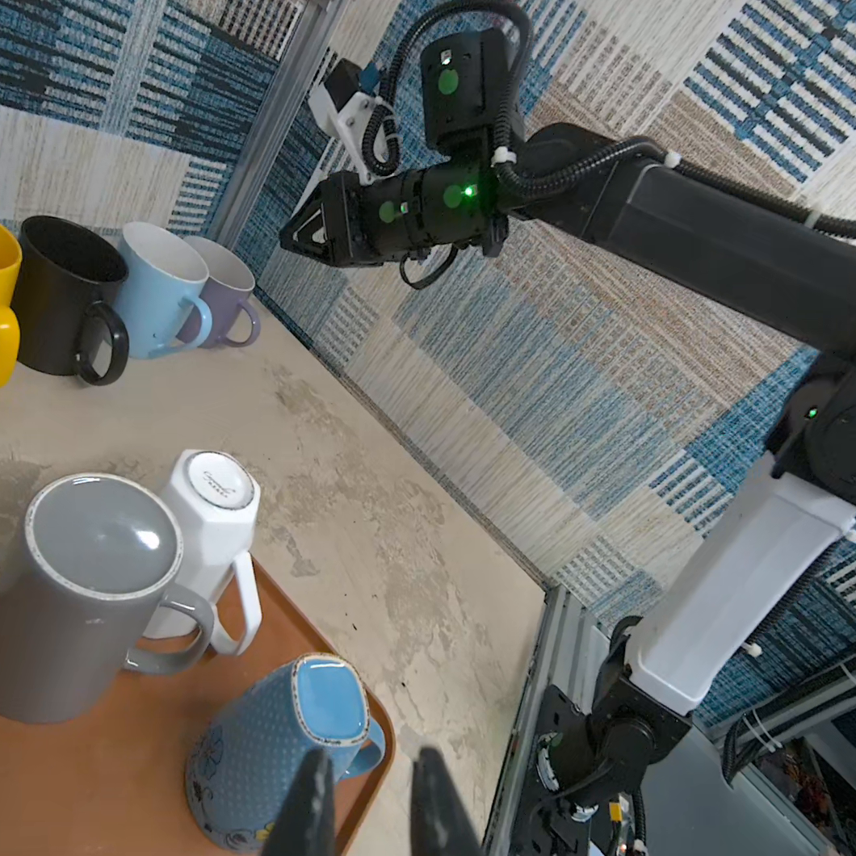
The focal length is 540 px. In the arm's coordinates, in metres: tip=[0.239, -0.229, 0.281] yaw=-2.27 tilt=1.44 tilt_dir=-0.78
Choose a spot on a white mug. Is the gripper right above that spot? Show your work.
White mug: at (212, 493)
Spot straight below the gripper: below the picture
Error right in the picture ≈ -0.025 m
Error up in the picture ≈ 0.224 m
Picture right, in the arm's axes = (cos(yaw), sin(yaw)) = (cos(-2.27), sin(-2.27)) = (-0.644, -0.765)
Picture up, in the arm's axes = (-sin(yaw), cos(yaw)) = (0.765, -0.644)
Move = error right · picture right + error up · picture up = -0.025 · (-0.644, -0.765) + 0.224 · (0.765, -0.644) = (0.187, -0.125) m
Target = tip + move = (0.239, -0.229) + (0.187, -0.125) = (0.426, -0.354) m
Length of the move = √(0.187² + (-0.125)²) = 0.225 m
Lined up (within 0.02 m)? 0.225 ≥ 0.02, so no
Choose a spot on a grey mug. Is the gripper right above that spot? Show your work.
Grey mug: at (83, 583)
Spot straight below the gripper: below the picture
Error right in the picture ≈ -0.065 m
Error up in the picture ≈ 0.131 m
Picture right, in the arm's axes = (cos(yaw), sin(yaw)) = (cos(-2.27), sin(-2.27)) = (-0.644, -0.765)
Picture up, in the arm's axes = (-sin(yaw), cos(yaw)) = (0.765, -0.644)
Move = error right · picture right + error up · picture up = -0.065 · (-0.644, -0.765) + 0.131 · (0.765, -0.644) = (0.142, -0.035) m
Target = tip + move = (0.239, -0.229) + (0.142, -0.035) = (0.381, -0.264) m
Length of the move = √(0.142² + (-0.035)²) = 0.146 m
Lined up (within 0.02 m)? 0.146 ≥ 0.02, so no
